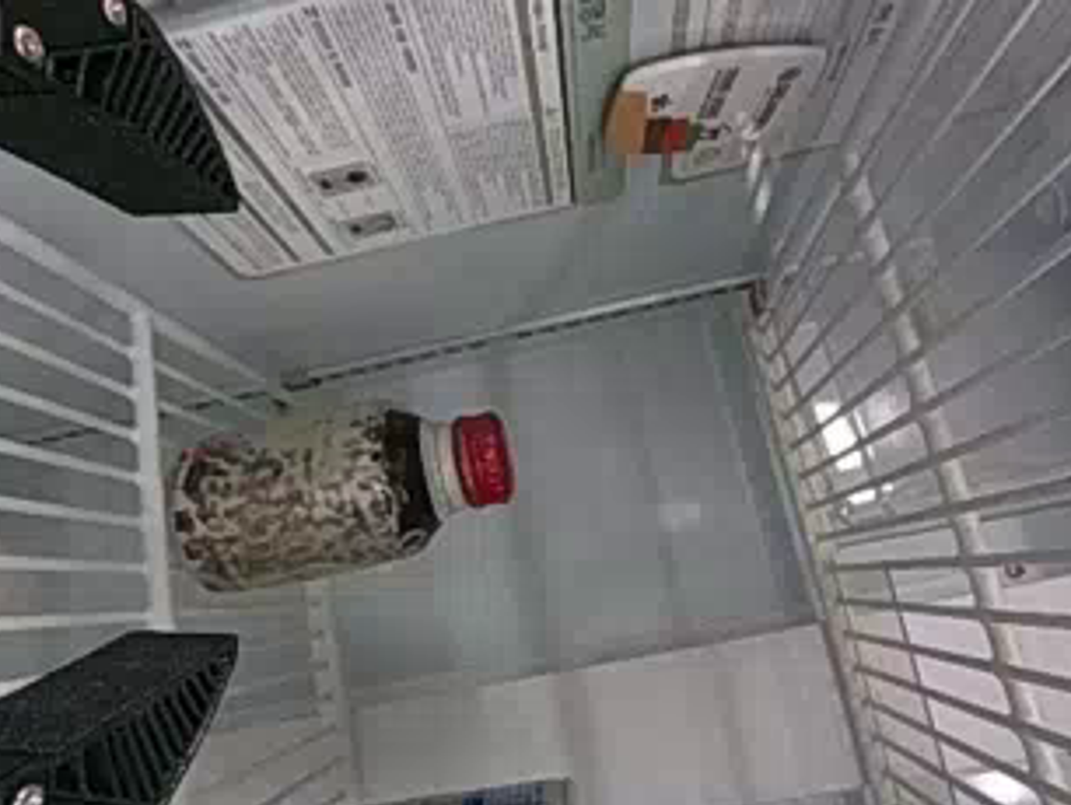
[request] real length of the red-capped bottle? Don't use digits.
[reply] thirteen centimetres
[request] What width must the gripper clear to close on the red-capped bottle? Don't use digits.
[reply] six centimetres
